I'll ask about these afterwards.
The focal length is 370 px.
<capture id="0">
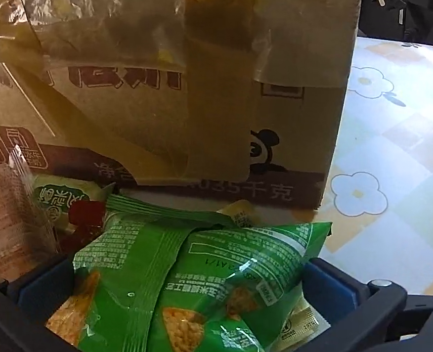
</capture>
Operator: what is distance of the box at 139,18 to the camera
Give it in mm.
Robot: 147 mm.
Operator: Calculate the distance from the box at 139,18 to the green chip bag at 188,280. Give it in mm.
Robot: 109 mm.
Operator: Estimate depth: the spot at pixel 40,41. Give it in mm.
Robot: 163 mm.
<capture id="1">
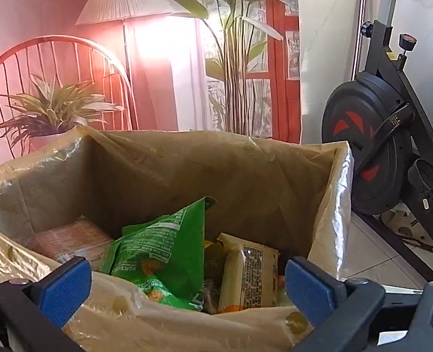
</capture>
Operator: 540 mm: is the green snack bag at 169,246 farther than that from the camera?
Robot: No.
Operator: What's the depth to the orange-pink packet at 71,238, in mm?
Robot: 354 mm.
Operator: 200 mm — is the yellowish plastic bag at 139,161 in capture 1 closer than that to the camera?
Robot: No.
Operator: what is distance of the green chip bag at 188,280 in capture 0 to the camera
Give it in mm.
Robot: 115 mm.
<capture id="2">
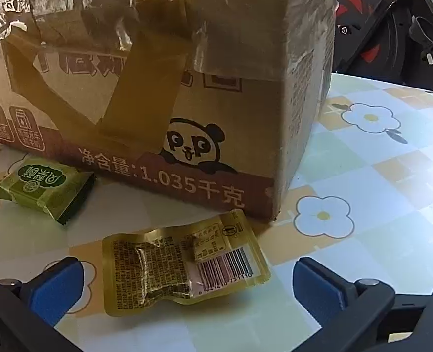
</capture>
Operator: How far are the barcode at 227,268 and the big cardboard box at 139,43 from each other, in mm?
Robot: 119 mm.
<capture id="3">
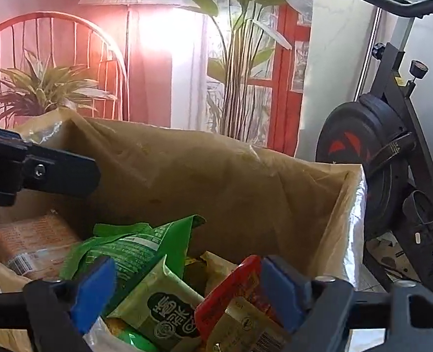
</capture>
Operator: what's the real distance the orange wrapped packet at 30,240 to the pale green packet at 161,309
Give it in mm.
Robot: 153 mm.
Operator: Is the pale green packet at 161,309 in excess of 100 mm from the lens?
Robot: Yes.
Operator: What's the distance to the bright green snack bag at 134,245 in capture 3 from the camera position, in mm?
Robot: 224 mm.
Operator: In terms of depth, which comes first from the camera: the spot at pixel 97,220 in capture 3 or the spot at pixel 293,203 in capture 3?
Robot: The spot at pixel 293,203 in capture 3.
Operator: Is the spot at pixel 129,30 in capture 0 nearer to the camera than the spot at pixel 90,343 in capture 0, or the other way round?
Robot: The spot at pixel 90,343 in capture 0.
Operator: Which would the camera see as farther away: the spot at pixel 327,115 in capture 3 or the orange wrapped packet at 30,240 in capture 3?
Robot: The spot at pixel 327,115 in capture 3.
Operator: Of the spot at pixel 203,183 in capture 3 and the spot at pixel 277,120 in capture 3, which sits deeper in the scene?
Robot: The spot at pixel 277,120 in capture 3.
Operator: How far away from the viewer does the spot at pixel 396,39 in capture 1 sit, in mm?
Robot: 1132 mm.
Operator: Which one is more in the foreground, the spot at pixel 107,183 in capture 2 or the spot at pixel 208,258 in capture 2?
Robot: The spot at pixel 208,258 in capture 2.
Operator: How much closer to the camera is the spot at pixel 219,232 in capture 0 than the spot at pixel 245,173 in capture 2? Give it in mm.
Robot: 70 mm.
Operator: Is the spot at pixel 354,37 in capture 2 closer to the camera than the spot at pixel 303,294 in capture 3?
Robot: No.
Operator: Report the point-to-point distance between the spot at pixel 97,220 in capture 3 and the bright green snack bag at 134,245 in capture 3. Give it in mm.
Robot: 166 mm.
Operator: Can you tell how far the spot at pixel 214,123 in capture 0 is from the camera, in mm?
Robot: 186 mm.
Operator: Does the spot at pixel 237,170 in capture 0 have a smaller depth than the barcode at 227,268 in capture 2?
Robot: No.
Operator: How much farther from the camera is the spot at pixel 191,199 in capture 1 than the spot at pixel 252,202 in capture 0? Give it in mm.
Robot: 143 mm.
